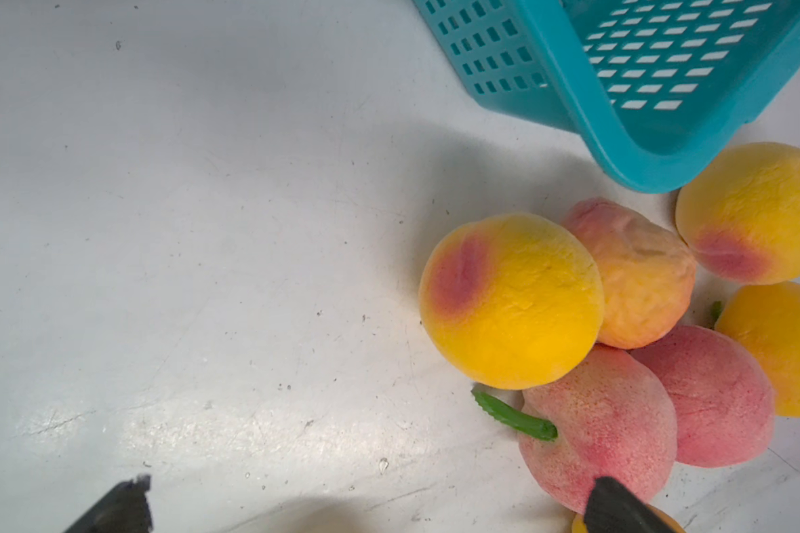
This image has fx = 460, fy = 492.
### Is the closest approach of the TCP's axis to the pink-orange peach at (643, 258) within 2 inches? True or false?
False

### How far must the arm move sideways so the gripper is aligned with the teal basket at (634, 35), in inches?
5.4 inches to the right

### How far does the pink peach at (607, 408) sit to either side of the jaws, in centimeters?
11.9 centimeters to the right

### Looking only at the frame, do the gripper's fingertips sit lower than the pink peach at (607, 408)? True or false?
True

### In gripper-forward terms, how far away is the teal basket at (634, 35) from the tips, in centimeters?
18.2 centimeters

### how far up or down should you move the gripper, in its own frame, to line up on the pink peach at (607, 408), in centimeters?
7.6 centimeters down

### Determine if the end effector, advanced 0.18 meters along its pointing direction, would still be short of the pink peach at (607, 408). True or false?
False

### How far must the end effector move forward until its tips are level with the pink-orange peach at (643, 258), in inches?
5.0 inches

